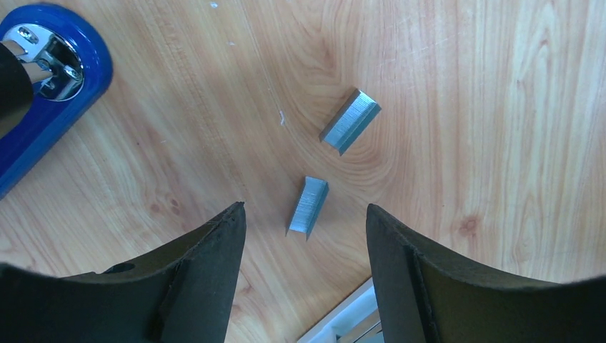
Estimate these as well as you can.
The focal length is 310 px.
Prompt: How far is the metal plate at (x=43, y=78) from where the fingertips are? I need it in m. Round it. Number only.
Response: 0.11

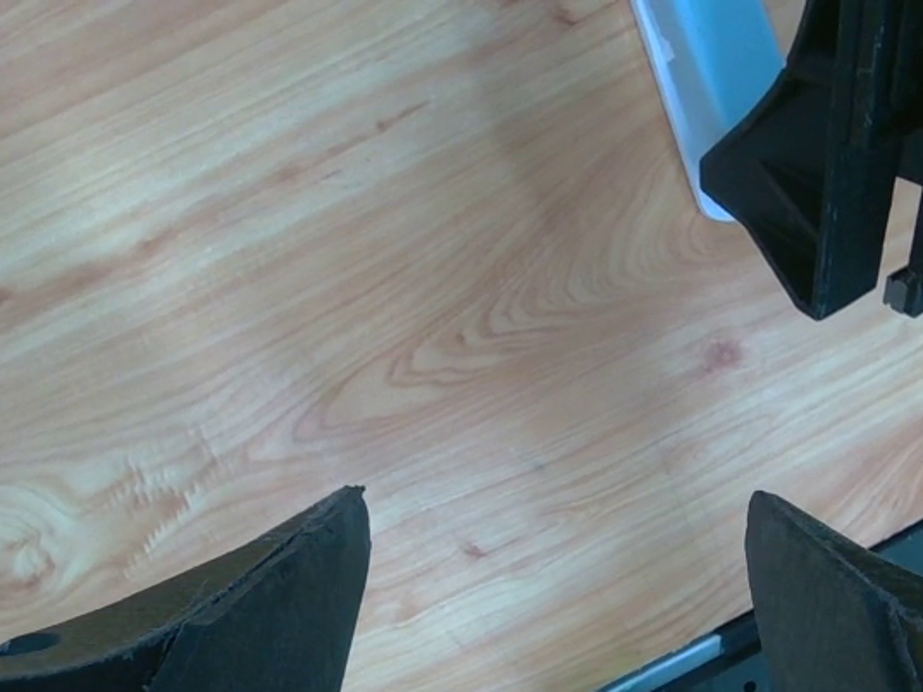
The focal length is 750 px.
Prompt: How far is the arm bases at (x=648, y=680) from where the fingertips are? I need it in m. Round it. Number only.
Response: 0.22

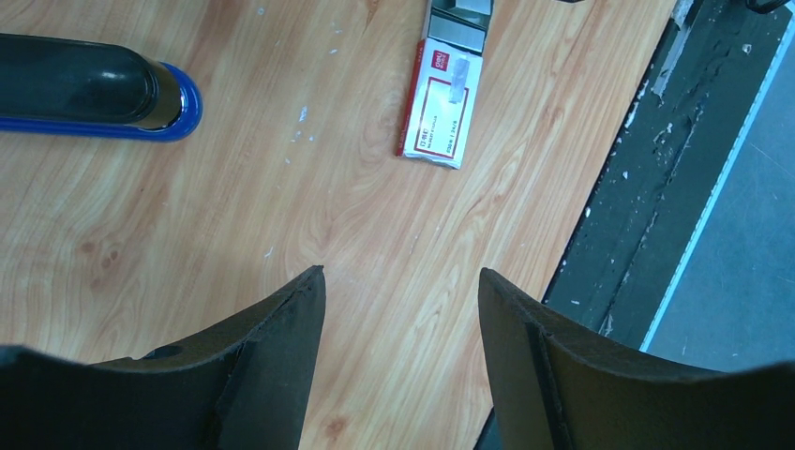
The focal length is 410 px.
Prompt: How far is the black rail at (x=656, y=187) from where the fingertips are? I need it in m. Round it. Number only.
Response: 0.27

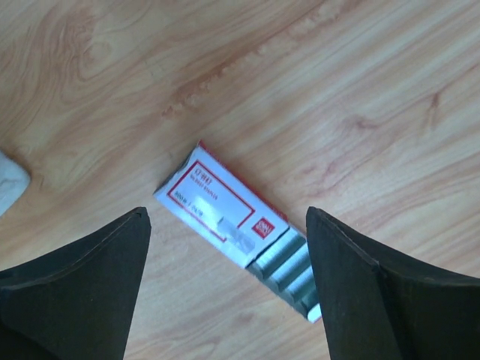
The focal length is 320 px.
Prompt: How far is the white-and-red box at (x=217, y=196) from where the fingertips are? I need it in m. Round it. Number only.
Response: 0.03

